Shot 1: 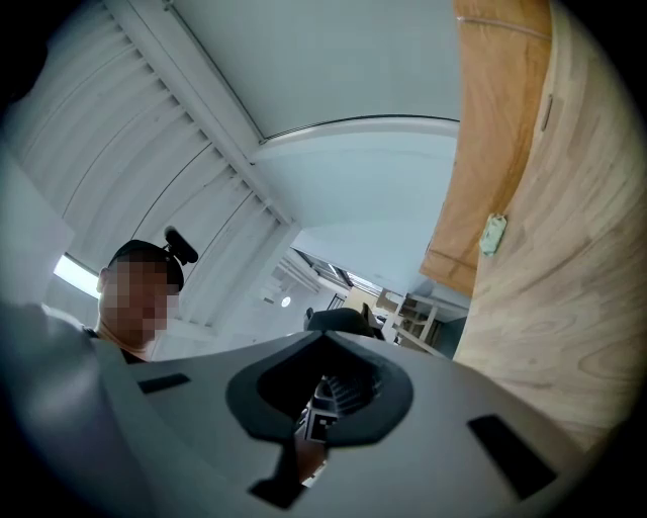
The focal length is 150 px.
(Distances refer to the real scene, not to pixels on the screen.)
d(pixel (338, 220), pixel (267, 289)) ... 413 centimetres
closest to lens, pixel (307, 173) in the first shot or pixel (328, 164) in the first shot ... pixel (328, 164) in the first shot
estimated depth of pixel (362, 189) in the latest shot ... 98 centimetres
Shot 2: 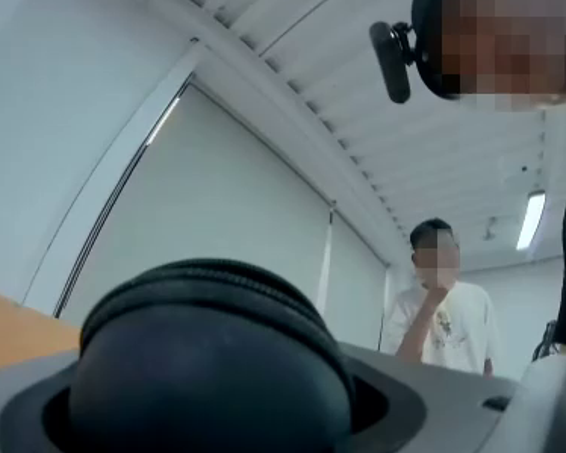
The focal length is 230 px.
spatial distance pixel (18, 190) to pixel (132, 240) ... 49 centimetres
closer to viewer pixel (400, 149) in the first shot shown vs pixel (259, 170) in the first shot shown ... pixel (400, 149) in the first shot shown
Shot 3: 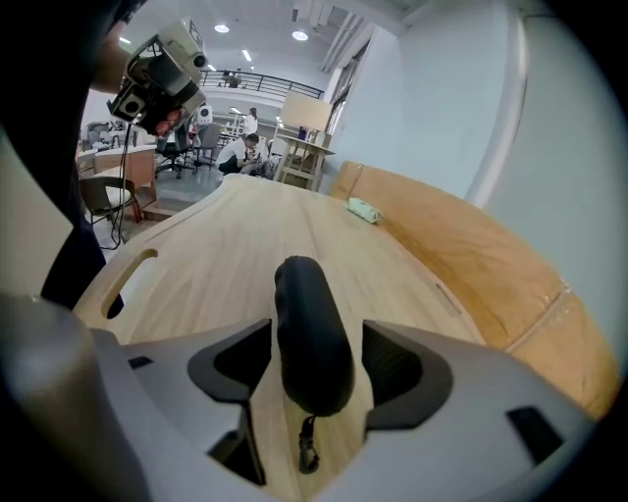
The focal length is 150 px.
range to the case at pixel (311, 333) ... 10 centimetres
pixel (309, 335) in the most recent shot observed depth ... 10 centimetres
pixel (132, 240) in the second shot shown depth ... 82 centimetres
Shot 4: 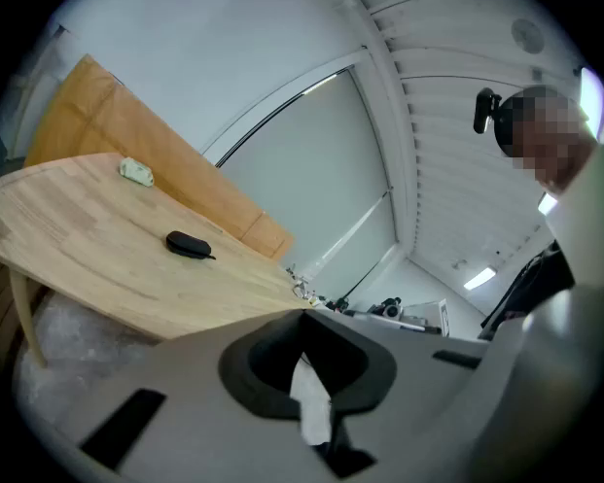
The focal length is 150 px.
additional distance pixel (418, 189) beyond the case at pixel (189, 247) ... 161 centimetres
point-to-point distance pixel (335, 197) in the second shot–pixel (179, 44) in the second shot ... 192 centimetres
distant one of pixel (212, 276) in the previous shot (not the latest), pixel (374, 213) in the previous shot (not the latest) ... pixel (374, 213) in the previous shot (not the latest)
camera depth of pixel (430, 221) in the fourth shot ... 228 centimetres
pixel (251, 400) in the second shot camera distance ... 6 centimetres
